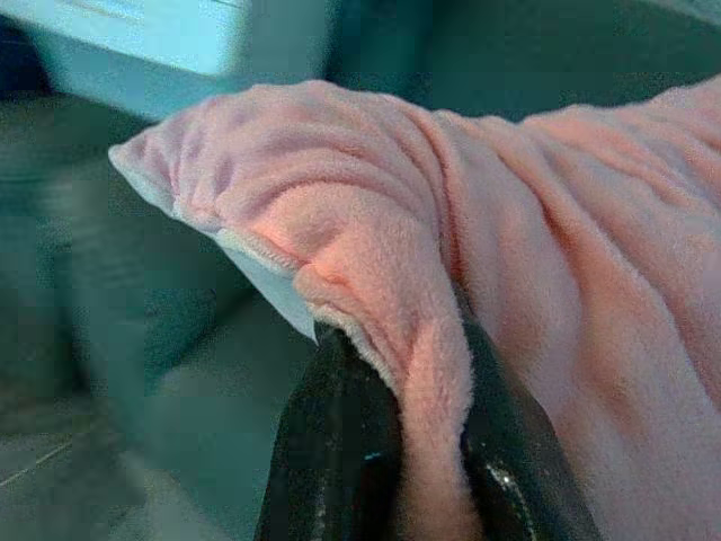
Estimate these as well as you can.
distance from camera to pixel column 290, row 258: 82 mm.
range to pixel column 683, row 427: 78 mm.
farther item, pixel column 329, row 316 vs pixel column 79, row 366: Pixel column 79, row 366.
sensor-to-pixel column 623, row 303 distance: 93 mm.
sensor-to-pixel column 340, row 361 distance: 64 mm.
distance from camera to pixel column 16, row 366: 934 mm.
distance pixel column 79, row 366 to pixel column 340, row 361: 1002 mm.
